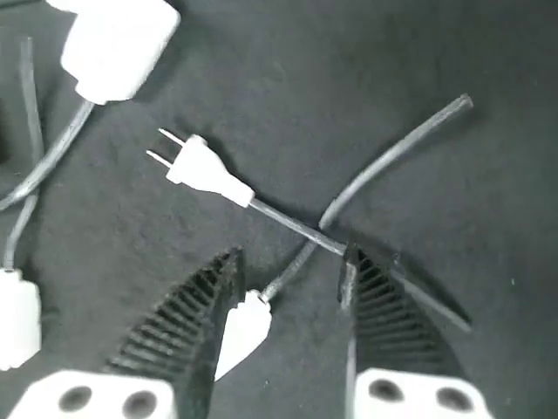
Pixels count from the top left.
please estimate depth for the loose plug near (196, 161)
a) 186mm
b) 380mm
a)

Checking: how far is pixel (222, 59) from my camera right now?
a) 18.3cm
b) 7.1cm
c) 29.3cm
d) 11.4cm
a)

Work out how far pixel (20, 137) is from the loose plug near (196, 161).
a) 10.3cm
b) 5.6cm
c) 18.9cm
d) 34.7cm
a)

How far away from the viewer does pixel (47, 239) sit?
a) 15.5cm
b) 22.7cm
b)

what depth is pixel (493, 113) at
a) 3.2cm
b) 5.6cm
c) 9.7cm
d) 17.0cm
d)

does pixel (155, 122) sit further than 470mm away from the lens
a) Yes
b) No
b)

